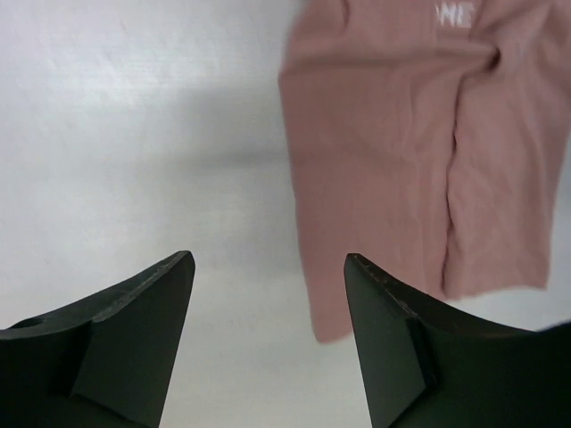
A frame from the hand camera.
Camera distance of the t-shirt @ (384, 134)?
A) 53 cm B) 26 cm
Answer: B
Depth estimate for the point at (29, 92), please.
A) 11 cm B) 21 cm C) 40 cm D) 78 cm
Answer: B
Give the depth of the point at (212, 61) relative to the camera.
A) 23 cm B) 33 cm
Answer: A
need distance the t-shirt @ (384, 134) to the point at (29, 92)
A) 13 cm B) 24 cm
Answer: B
